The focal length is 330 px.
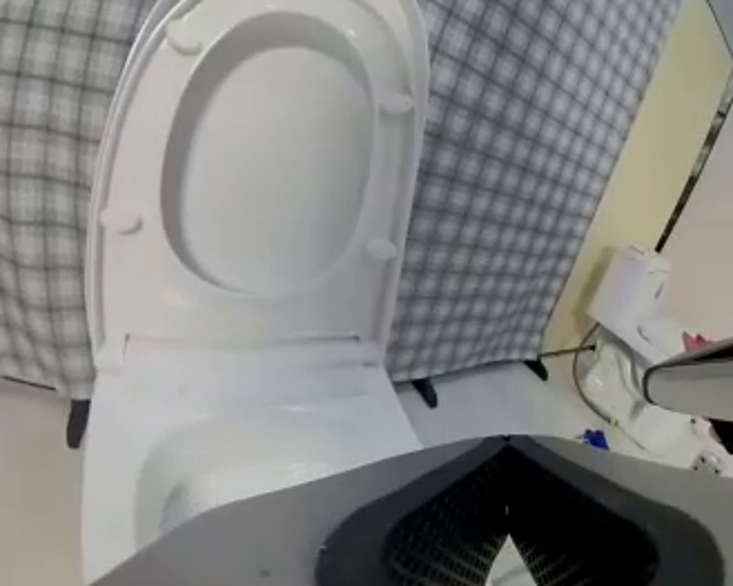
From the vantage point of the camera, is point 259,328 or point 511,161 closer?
point 259,328

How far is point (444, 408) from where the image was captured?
3.440 ft

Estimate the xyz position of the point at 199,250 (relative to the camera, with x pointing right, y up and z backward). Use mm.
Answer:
(-208, 48, -425)

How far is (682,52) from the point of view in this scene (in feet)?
2.215

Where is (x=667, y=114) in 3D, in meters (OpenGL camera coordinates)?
(1.101, 0.693, -0.823)

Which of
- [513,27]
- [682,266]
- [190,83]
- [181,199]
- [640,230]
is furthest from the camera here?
[682,266]

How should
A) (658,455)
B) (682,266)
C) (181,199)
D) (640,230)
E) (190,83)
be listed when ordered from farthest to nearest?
(682,266) > (640,230) > (658,455) > (181,199) > (190,83)

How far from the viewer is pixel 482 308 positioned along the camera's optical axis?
100.2 centimetres

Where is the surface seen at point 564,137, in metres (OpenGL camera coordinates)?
(0.526, 0.438, -0.753)

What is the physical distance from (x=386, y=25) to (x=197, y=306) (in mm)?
387

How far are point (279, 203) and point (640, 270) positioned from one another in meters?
1.153

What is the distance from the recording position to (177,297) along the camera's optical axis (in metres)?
0.390

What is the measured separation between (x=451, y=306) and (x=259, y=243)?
63.5 centimetres

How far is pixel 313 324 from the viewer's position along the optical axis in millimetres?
467

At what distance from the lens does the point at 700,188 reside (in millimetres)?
1144

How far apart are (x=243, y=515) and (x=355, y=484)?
2.8 centimetres

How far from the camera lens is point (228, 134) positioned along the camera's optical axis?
0.387 meters

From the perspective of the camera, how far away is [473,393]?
3.714 ft

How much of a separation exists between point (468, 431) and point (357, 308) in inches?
27.89

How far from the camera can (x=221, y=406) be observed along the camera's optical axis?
0.397m

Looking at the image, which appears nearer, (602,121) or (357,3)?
(357,3)

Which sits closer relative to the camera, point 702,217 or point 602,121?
point 602,121

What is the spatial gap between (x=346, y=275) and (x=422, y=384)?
0.742 m
